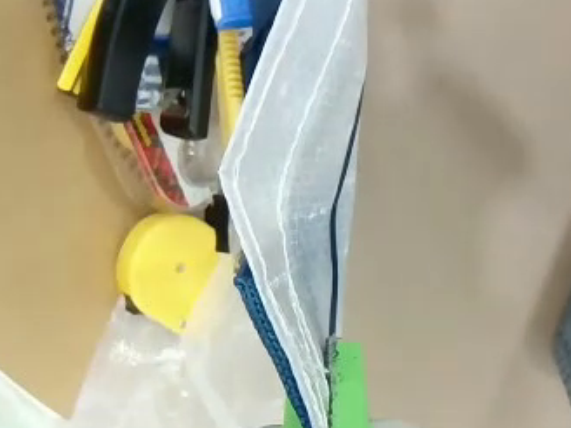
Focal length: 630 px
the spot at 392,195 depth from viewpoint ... 13.7 inches.
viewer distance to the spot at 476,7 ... 12.8 inches.
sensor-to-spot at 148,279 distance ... 12.0 inches.
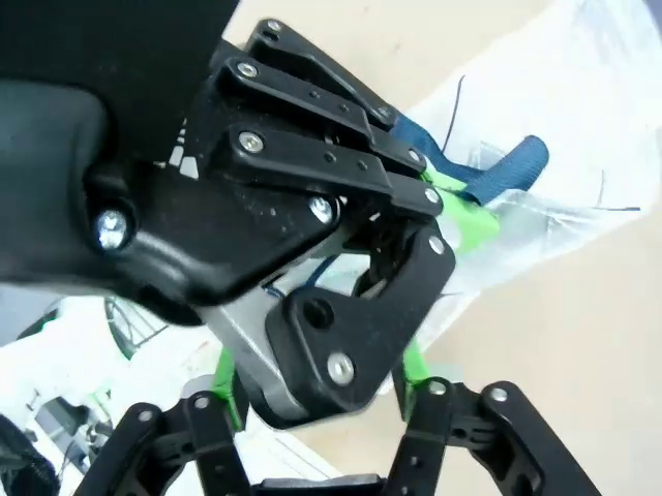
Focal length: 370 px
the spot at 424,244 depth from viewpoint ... 4.1 inches.
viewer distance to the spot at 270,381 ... 2.9 inches.
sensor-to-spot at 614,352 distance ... 13.3 inches.
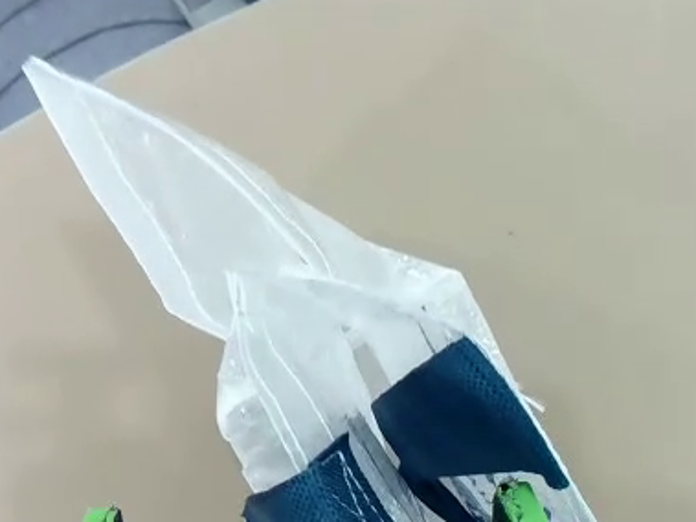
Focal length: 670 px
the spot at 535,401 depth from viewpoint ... 15.1 inches.
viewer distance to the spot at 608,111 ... 17.1 inches.
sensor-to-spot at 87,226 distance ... 14.1 inches.
